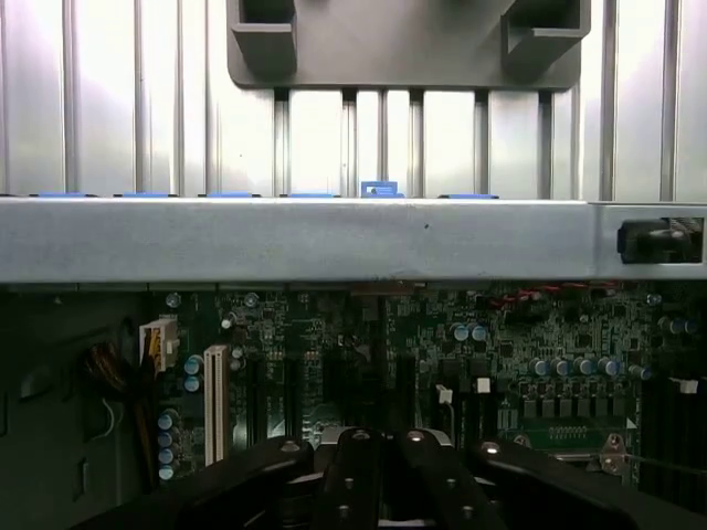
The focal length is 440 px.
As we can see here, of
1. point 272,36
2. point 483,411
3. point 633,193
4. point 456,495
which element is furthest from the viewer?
point 633,193

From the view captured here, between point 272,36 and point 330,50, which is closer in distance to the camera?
point 272,36

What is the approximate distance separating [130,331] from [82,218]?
0.15m

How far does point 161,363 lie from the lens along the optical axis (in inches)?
8.36

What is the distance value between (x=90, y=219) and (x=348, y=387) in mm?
178

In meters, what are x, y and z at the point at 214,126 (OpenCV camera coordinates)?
(-0.080, -0.084, 0.252)

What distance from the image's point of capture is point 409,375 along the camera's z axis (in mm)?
237

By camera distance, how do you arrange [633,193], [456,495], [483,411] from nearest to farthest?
[456,495]
[483,411]
[633,193]

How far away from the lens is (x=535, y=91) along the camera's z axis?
26.3 centimetres

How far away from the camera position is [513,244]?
0.297ft

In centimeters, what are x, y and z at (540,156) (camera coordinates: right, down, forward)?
(11.5, -7.0, 26.4)

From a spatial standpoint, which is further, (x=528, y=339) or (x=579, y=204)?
(x=528, y=339)

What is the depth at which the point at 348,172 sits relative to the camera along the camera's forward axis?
0.848 ft

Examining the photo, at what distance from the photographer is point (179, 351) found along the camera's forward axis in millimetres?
235

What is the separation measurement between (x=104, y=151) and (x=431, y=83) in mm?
193

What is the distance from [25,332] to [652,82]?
34.8cm

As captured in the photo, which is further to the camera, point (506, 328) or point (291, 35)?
point (506, 328)

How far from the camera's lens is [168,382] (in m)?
0.24

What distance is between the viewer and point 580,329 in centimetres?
24.8

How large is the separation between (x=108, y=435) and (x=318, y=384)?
0.10m

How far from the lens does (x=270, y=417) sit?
0.783 feet

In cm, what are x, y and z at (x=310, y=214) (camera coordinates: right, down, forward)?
(-0.8, -1.1, 8.8)

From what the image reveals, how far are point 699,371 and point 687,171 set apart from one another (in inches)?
4.81
